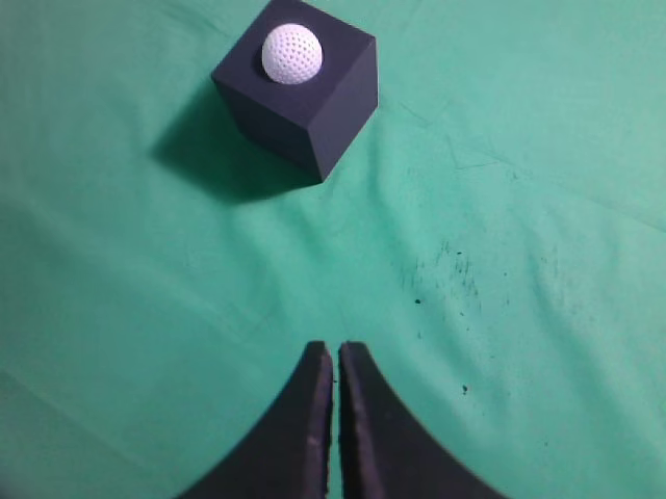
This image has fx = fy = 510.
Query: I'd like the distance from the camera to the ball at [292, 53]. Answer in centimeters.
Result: 33.1 centimetres
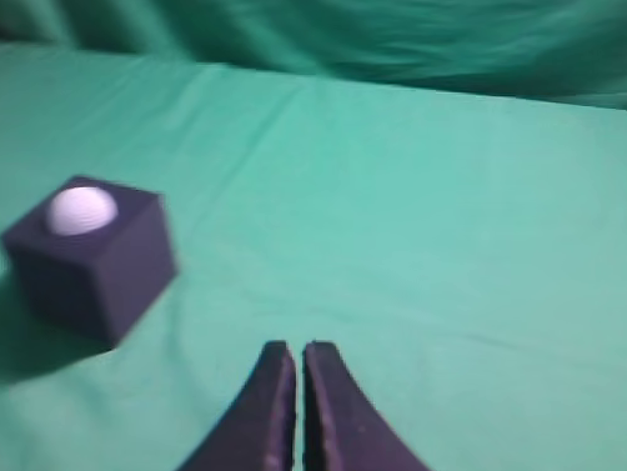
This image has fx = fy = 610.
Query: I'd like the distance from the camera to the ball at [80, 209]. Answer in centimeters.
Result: 41.0 centimetres
